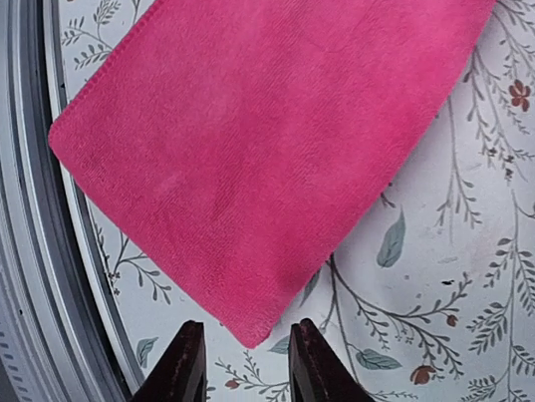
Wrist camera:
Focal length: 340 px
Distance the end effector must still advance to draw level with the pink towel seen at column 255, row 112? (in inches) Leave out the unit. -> 3.2
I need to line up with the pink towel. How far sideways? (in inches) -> 0.2 to the right
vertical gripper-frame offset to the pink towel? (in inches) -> 1.7 up
